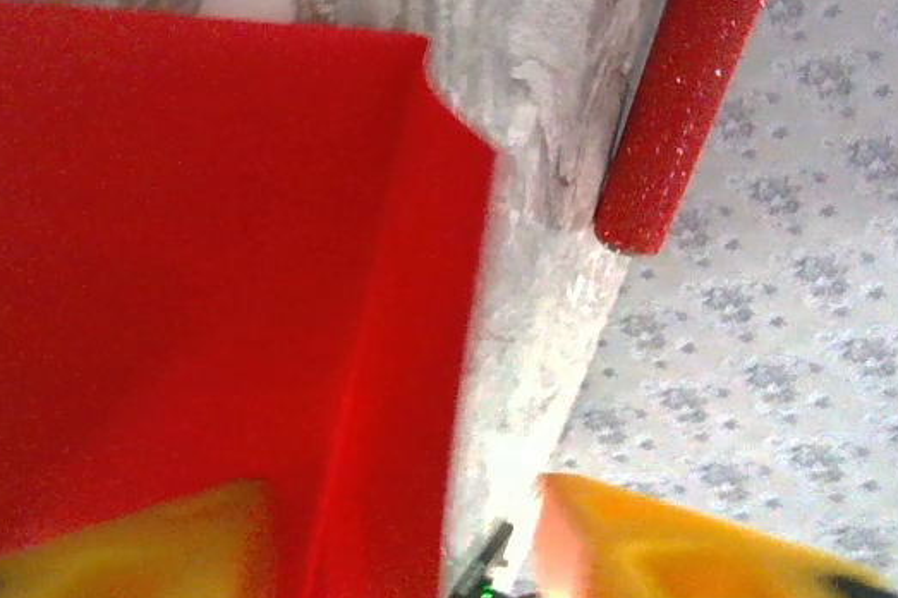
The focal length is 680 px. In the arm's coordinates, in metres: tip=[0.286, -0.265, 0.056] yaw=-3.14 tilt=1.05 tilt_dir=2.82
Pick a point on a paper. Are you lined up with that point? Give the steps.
Paper: at (145, 275)
Going straight down, the gripper lands at: (214, 405)
Error right in the picture ≈ -0.003 m
Error up in the picture ≈ 0.028 m
Picture right, in the arm's axes = (cos(yaw), sin(yaw)) = (cos(-3.14), sin(-3.14)) = (-1.000, -0.002)
Picture up, in the arm's axes = (-sin(yaw), cos(yaw)) = (0.002, -1.000)
Move = error right * picture right + error up * picture up = -0.003 * (-1.000, -0.002) + 0.028 * (0.002, -1.000) = (0.003, -0.028) m
Goal = tip + move = (0.286, -0.265) + (0.003, -0.028) = (0.289, -0.293) m
Distance to move = sqrt(0.003^2 + (-0.028)^2) = 0.028 m
Lined up (within 0.02 m)? 0.028 >= 0.02, so no
